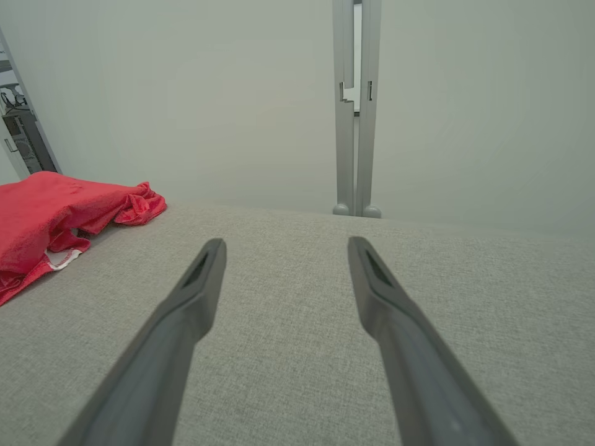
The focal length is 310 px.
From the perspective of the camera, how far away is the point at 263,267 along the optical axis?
310 mm

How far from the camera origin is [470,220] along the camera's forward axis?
2.121 ft

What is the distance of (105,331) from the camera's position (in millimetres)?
251

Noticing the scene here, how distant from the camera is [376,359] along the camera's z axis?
0.213 metres

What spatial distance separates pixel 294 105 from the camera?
0.647 m

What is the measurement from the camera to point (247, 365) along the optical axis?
21.4cm

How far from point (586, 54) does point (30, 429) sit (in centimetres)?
78.3

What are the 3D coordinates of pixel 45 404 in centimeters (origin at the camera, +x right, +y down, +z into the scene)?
(-17.8, 12.9, 20.0)

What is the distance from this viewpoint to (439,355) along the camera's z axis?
6.8cm

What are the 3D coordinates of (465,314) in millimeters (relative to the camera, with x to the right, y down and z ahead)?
(129, 70, 244)

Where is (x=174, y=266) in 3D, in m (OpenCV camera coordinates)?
(-0.133, 0.047, 0.323)

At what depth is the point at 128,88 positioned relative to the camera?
754 mm

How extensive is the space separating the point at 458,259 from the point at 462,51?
1.315ft

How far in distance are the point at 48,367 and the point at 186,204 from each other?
30.0 centimetres

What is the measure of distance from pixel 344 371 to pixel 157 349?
17.1cm

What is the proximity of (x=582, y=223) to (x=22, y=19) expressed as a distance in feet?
4.593

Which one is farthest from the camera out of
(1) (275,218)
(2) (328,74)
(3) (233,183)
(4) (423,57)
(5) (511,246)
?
(3) (233,183)

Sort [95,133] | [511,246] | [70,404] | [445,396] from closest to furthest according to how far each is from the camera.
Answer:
1. [445,396]
2. [70,404]
3. [511,246]
4. [95,133]

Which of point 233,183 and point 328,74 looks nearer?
point 328,74

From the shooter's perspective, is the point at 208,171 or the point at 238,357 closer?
the point at 238,357

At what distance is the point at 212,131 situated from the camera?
0.738 meters

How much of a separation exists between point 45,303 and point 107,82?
70.1cm

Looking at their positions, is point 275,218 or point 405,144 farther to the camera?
point 405,144
